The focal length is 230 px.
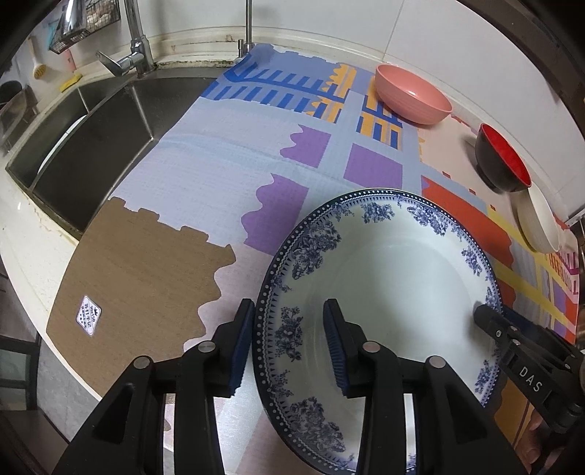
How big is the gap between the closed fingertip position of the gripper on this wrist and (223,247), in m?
0.06

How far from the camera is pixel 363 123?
0.23 m

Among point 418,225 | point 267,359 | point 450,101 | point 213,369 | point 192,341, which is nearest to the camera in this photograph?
point 213,369

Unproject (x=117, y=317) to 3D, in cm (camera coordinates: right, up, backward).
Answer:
(-13.0, -5.2, -12.6)

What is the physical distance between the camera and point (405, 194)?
5.96 inches

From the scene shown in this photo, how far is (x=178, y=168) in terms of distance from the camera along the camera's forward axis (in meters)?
0.18

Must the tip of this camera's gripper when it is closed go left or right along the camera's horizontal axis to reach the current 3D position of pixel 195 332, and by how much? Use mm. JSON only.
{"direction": "left", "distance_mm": 62}

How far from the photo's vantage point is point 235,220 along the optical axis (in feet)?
0.54

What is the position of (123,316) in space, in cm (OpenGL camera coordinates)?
(-12.3, -5.1, -12.7)

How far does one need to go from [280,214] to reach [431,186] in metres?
0.17

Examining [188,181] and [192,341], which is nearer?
[192,341]

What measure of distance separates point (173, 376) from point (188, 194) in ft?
0.48

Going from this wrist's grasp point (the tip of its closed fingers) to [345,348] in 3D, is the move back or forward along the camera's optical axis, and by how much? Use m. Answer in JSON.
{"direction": "back", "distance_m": 0.055}

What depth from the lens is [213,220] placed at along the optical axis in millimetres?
164

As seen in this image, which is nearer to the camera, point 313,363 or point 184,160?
point 313,363

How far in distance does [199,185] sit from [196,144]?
57mm

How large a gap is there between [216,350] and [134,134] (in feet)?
1.16

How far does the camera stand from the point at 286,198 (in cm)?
17.7

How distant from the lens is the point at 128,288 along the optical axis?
136 millimetres

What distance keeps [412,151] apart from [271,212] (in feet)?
0.64

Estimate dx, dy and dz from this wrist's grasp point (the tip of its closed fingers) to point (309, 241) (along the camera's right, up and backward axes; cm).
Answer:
(1.1, 3.9, -0.1)

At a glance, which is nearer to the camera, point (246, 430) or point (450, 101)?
point (246, 430)

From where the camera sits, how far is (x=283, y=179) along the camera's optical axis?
0.606 feet

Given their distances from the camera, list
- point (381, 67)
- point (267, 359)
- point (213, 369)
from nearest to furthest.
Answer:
point (213, 369) → point (267, 359) → point (381, 67)

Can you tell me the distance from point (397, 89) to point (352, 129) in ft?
0.29

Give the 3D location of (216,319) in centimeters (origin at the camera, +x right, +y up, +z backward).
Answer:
(-4.8, -4.6, -13.7)

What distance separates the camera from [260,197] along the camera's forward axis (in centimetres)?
17.5
